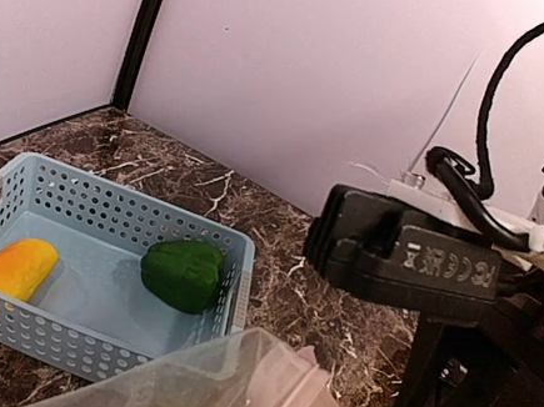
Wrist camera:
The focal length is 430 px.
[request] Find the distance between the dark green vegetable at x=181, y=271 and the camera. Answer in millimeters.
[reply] 441 mm
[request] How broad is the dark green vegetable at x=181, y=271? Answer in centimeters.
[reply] 8.8 cm
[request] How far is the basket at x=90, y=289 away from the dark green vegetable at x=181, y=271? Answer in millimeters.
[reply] 106 mm
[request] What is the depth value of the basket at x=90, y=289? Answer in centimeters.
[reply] 44.7 cm
